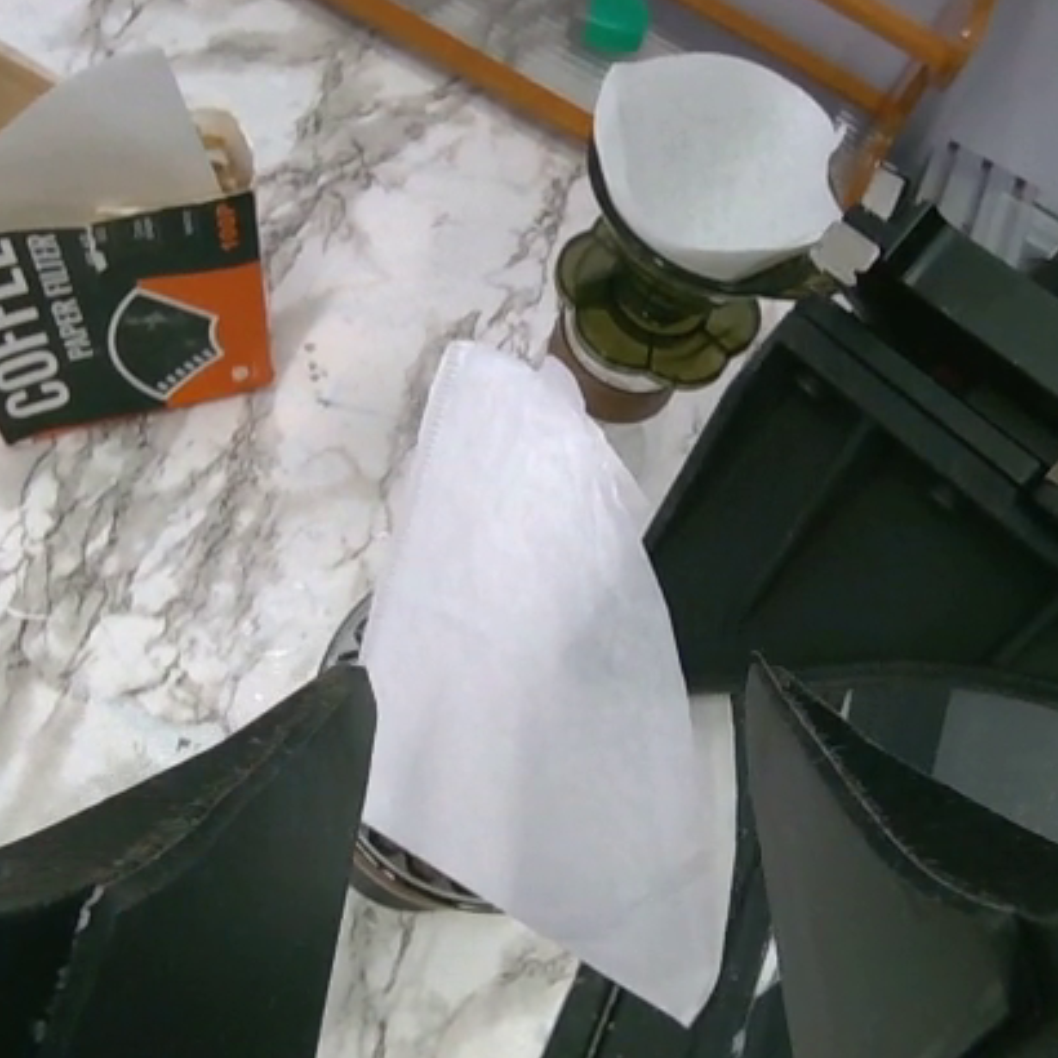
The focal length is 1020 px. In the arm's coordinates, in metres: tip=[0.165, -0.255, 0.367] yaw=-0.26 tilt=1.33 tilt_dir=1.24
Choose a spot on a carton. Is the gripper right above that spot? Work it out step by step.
Carton: pixel (76, 212)
Where the gripper would land: (501, 763)
Error right in the image ≈ -0.156 m
Error up in the image ≈ 0.256 m
Image right, in the arm's axes = (cos(yaw), sin(yaw)) = (cos(-0.26), sin(-0.26)) = (0.966, -0.257)
Image up, in the arm's axes = (-sin(yaw), cos(yaw)) = (0.257, 0.966)
Move = error right × image right + error up × image up = -0.156 × (0.966, -0.257) + 0.256 × (0.257, 0.966) = (-0.085, 0.287) m
Target = tip + move = (0.165, -0.255) + (-0.085, 0.287) = (0.080, 0.032) m
Length of the move = √((-0.085)² + 0.287²) = 0.299 m
Lined up (within 0.02 m)? 0.299 ≥ 0.02, so no
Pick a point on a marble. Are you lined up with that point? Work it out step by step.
Marble: pixel (24, 625)
Where the gripper would land: (501, 763)
Error right in the image ≈ -0.173 m
Error up in the image ≈ 0.127 m
Image right, in the arm's axes = (cos(yaw), sin(yaw)) = (cos(-0.26), sin(-0.26)) = (0.966, -0.257)
Image up, in the arm's axes = (-sin(yaw), cos(yaw)) = (0.257, 0.966)
Move = error right × image right + error up × image up = -0.173 × (0.966, -0.257) + 0.127 × (0.257, 0.966) = (-0.134, 0.167) m
Target = tip + move = (0.165, -0.255) + (-0.134, 0.167) = (0.031, -0.088) m
Length of the move = √((-0.134)² + 0.167²) = 0.214 m
Lined up (within 0.02 m)? 0.214 ≥ 0.02, so no
